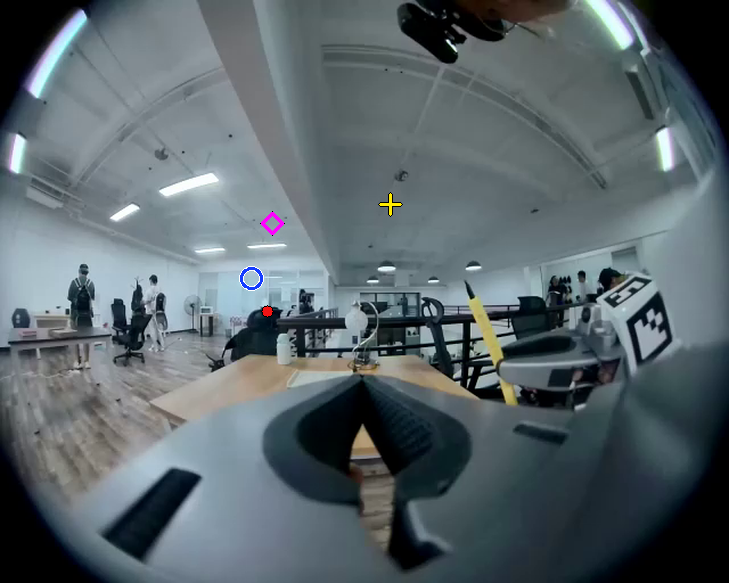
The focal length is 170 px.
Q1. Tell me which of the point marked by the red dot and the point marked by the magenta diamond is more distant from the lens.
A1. Farther: the point marked by the magenta diamond

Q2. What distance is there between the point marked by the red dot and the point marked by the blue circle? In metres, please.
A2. roughly 4.79 m

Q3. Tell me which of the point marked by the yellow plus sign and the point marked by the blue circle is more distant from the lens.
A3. Probably the point marked by the blue circle.

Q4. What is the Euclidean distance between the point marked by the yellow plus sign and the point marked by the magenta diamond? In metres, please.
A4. It comes to 3.38 m.

